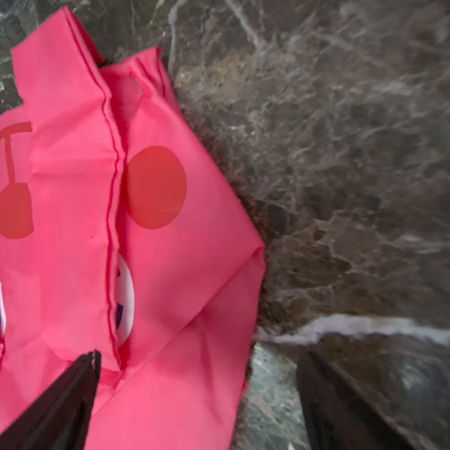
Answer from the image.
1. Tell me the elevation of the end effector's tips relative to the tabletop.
~0.030 m
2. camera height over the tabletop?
~0.113 m
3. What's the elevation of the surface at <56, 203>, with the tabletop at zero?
~0.016 m
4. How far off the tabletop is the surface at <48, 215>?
~0.017 m
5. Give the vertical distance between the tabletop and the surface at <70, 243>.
~0.017 m
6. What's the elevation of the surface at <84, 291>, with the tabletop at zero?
~0.018 m
